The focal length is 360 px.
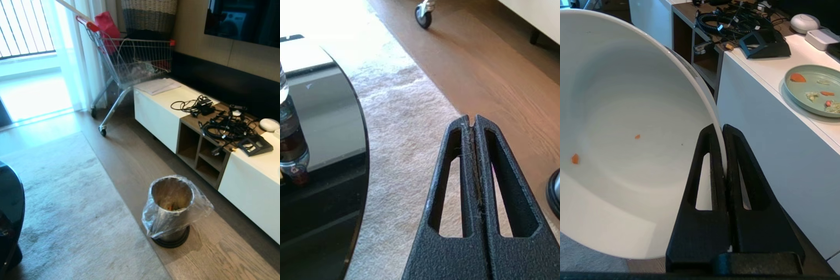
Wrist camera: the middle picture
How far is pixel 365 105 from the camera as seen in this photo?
1216mm

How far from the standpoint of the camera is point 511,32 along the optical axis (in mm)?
1605

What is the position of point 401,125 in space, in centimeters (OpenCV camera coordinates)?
(-5.8, -4.3, 114.8)

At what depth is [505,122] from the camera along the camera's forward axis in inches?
46.56

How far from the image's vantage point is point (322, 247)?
381 millimetres

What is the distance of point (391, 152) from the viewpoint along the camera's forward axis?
1.068 m

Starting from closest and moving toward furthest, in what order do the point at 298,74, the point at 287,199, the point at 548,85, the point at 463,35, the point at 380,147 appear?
the point at 287,199 < the point at 298,74 < the point at 380,147 < the point at 548,85 < the point at 463,35

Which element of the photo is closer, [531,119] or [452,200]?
[452,200]

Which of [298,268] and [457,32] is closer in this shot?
[298,268]

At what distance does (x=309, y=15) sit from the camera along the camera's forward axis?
5.389 feet

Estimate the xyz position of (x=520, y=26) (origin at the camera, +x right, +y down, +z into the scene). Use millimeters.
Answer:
(464, -523, 1646)

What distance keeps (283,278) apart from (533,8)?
134.4cm

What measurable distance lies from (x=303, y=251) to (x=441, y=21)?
1.458 meters

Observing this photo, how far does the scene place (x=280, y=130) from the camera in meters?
0.493

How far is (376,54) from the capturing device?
1432 millimetres

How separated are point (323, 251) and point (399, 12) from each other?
1515 millimetres

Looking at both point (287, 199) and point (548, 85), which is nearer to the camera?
point (287, 199)

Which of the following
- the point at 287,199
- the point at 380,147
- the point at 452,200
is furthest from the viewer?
the point at 380,147

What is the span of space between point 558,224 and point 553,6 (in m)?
0.809

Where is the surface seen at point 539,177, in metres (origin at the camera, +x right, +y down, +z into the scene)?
(0.347, 0.111, 1.018)

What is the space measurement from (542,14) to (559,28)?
4.09 inches

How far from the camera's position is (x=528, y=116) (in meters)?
1.201

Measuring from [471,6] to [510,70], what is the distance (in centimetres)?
54.4
